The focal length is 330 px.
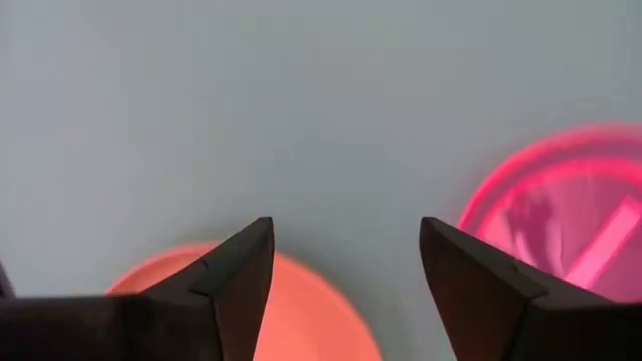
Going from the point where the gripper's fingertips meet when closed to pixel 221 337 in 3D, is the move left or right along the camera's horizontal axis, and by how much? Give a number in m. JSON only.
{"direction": "left", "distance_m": 0.029}

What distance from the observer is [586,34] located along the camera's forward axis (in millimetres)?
161

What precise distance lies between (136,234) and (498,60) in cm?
22.9

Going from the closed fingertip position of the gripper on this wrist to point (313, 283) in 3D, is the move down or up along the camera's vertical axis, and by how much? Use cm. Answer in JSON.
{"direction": "down", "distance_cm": 3.9}

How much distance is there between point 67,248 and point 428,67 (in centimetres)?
24.6

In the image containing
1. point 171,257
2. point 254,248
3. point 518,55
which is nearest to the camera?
point 254,248

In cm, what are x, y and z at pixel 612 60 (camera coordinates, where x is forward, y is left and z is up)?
(16.1, -14.4, 6.0)

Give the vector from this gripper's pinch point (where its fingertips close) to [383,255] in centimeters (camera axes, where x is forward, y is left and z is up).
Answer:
(7.5, -2.4, -2.3)

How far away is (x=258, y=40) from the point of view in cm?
18.0

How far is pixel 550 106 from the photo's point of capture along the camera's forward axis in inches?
6.54

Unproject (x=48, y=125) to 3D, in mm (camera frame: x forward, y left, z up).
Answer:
(201, 170, 35)

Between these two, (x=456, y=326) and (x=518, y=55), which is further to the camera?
(x=518, y=55)

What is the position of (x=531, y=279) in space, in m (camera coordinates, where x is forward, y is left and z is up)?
(0.064, -0.042, -0.019)

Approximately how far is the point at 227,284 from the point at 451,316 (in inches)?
2.46

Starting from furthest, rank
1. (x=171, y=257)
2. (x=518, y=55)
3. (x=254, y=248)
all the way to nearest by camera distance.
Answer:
(x=171, y=257), (x=518, y=55), (x=254, y=248)

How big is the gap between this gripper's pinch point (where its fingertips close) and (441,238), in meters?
0.029

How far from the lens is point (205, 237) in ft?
0.643

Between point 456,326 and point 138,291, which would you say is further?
point 138,291

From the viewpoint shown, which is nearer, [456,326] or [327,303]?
[456,326]

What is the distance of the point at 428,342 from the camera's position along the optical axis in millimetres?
186

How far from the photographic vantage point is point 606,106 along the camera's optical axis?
163 millimetres

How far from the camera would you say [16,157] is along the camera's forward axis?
20.6 cm

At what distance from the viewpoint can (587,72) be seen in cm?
16.3

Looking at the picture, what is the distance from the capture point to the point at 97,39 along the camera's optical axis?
19.1 cm

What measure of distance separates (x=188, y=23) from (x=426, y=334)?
0.733 ft

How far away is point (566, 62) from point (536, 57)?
1.5 cm
